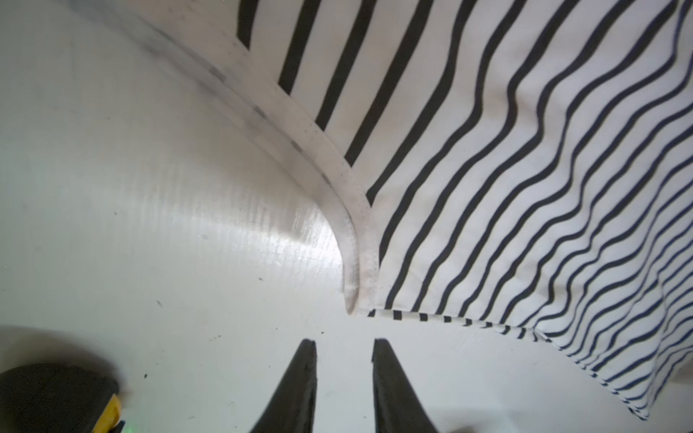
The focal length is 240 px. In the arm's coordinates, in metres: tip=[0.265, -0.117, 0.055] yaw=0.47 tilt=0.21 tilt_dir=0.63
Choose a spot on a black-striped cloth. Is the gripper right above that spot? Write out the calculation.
Black-striped cloth: pixel (504, 116)
Spot straight below the gripper: (328, 274)
Gap right in the picture ≈ 0.085 m
Gap up in the picture ≈ 0.077 m
Picture right, in the arm's axes = (cos(yaw), sin(yaw)) = (cos(0.47), sin(0.47)) = (0.892, 0.453)
Picture up, in the arm's axes = (-sin(yaw), cos(yaw)) = (-0.453, 0.892)
Move = gap right * picture right + gap up * picture up = 0.085 * (0.892, 0.453) + 0.077 * (-0.453, 0.892) = (0.041, 0.107) m
New position = tip + move = (0.265, -0.117) + (0.041, 0.107) = (0.306, -0.010) m
Length of the move = sqrt(0.041^2 + 0.107^2) = 0.115 m
Lined up (within 0.02 m)? 0.115 >= 0.02, so no
